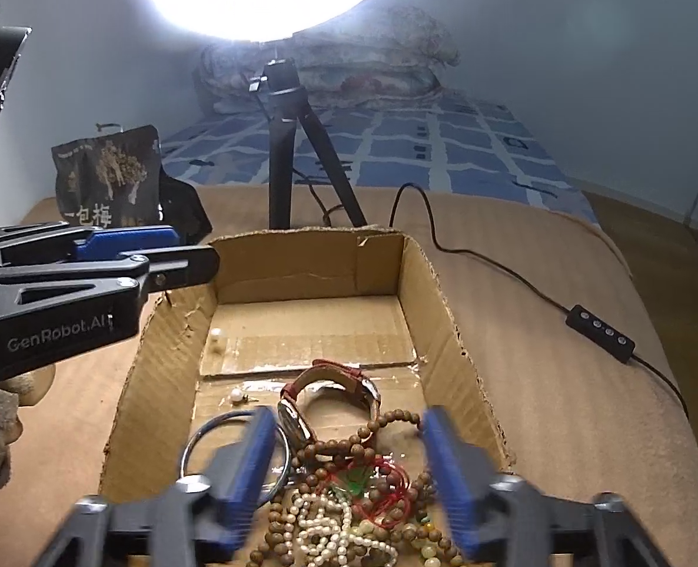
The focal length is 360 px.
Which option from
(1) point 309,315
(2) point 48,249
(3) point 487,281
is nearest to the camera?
(2) point 48,249

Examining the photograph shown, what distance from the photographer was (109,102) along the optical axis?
0.654 metres

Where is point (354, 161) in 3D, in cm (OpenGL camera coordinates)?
(1.0, 21.5, -61.0)

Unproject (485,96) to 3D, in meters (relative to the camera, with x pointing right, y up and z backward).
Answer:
(0.547, 0.776, -1.263)

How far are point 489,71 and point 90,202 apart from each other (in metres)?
1.424

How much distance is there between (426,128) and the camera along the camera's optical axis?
0.806 metres

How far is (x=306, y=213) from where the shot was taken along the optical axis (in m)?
0.428

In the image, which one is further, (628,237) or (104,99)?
(628,237)

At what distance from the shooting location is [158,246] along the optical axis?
0.168 meters

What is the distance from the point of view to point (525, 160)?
0.673 m

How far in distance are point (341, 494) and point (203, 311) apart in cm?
17.5

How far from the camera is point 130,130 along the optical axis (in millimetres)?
288

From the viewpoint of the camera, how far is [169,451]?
0.176 m

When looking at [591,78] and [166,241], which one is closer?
[166,241]

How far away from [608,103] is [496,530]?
1.729 metres

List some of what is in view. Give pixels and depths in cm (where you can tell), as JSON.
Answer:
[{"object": "open cardboard box", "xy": [419, 277], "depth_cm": 25.1}, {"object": "red-strapped watch", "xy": [334, 385], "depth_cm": 23.0}, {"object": "silver bangle", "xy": [205, 438]}, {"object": "white pearl bracelet", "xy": [325, 536]}]

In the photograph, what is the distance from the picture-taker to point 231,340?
26.0cm
